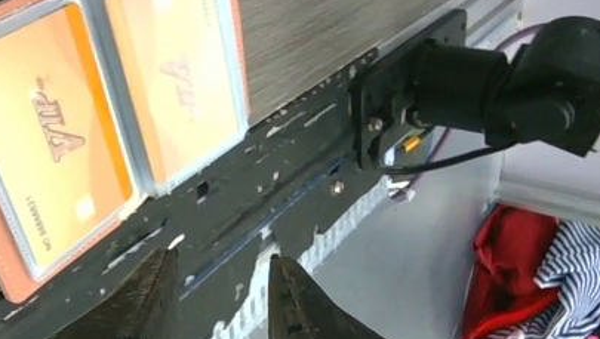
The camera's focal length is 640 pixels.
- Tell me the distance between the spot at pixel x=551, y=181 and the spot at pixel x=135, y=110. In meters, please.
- Estimated: 0.685m.
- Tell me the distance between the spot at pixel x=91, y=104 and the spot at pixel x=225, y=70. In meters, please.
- Estimated: 0.072m.
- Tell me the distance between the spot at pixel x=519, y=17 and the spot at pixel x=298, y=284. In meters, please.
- Estimated: 0.718m.
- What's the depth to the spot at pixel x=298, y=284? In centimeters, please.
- Estimated at 11.5cm.
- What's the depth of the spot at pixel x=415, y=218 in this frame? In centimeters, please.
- I'd estimate 60.6cm.
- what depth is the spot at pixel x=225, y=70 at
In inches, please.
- It's about 11.4in away.
